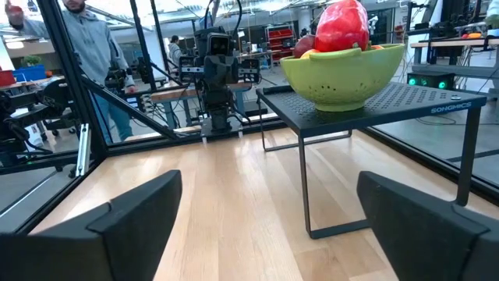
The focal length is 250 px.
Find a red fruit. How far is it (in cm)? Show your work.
Position in the image: (341, 27)
Edges: (317, 26), (367, 24)
Size in the image = √((367 - 317)² + (26 - 24)²) = 50 px
Actual size ≈ 5.3 cm
Distance = focal length · actual size / size in the image = 250 · 5.3 / 50 = 26.5 cm
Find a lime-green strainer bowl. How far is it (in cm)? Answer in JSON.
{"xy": [338, 78], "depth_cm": 27.3}
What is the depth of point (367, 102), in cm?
34.7
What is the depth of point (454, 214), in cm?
6.8
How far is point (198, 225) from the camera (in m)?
0.390
